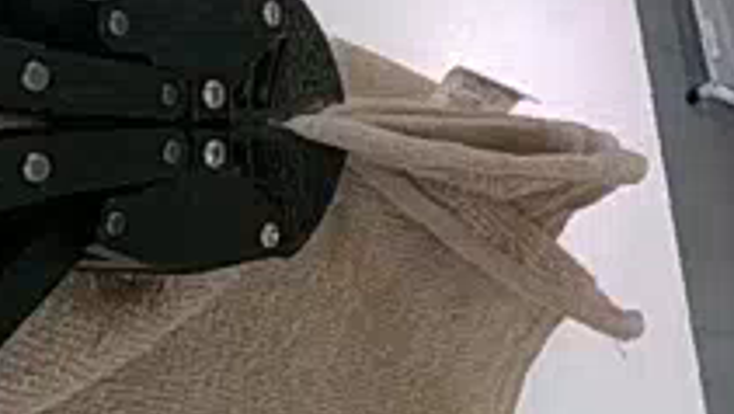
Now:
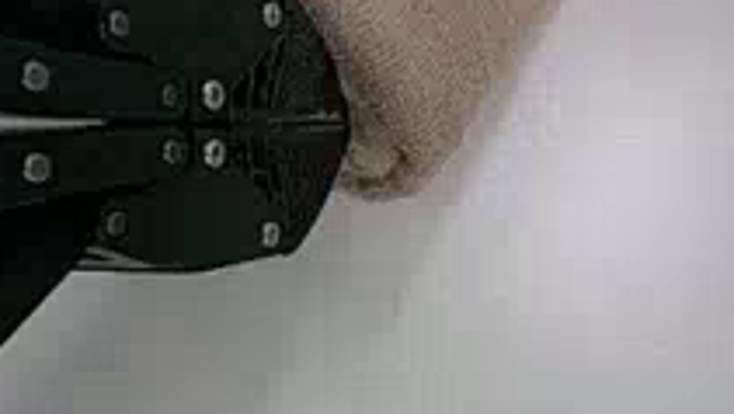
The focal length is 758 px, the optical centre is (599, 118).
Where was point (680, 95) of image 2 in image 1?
out of view
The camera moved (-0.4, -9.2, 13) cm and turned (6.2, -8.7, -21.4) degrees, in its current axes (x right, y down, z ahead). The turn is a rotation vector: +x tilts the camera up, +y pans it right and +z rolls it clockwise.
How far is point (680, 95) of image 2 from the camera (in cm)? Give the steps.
Match in image 1: out of view, so can't triangulate
Estimated depth: about 37.0 cm
